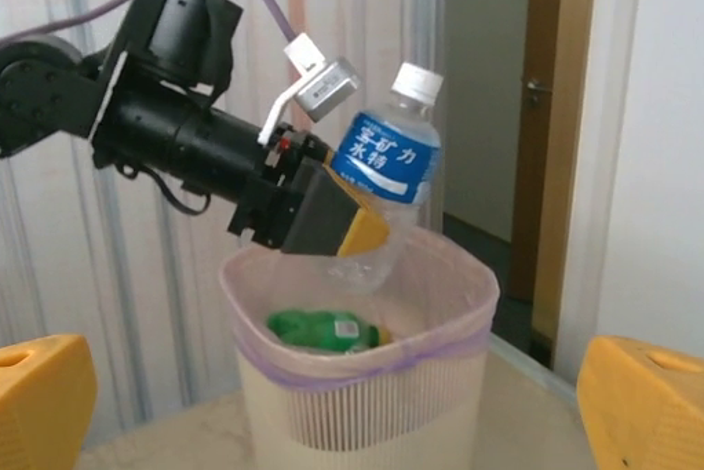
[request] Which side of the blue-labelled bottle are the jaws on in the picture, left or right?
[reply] left
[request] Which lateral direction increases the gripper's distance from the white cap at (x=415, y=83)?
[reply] left
